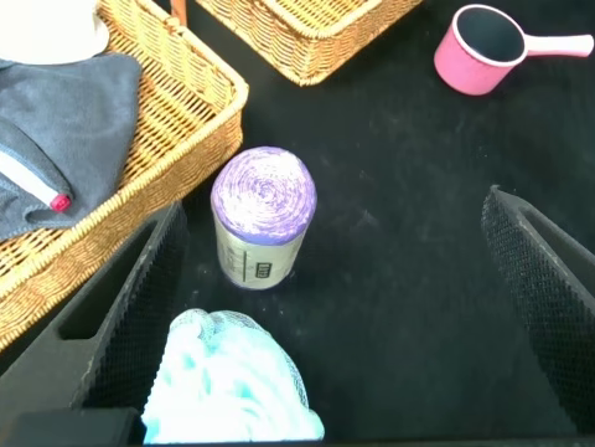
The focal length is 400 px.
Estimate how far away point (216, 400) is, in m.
0.207
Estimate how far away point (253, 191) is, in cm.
23.7
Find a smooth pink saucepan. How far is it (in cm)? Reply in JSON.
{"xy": [485, 47], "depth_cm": 44.9}
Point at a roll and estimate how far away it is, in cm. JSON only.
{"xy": [264, 199], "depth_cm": 23.6}
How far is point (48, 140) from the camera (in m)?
0.309
